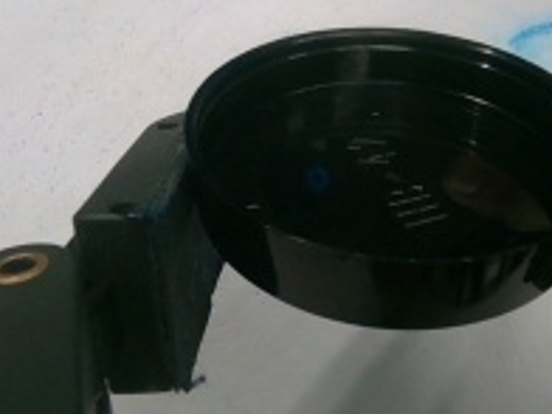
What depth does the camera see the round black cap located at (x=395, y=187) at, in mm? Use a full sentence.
The range from the camera to the round black cap located at (x=395, y=187) is 98mm.
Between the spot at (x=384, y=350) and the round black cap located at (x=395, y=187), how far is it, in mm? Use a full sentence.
The segment joining the round black cap located at (x=395, y=187) and the spot at (x=384, y=350) has a length of 48mm.
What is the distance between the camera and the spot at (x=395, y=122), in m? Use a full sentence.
Relative to the camera, the spot at (x=395, y=122) sits at a depth of 0.105m.
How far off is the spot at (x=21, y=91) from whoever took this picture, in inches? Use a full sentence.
The camera is separated from the spot at (x=21, y=91) by 7.4in.
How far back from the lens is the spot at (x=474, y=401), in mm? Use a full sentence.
Relative to the camera, the spot at (x=474, y=401) sits at a depth of 123mm.
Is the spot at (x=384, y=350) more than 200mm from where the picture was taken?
no
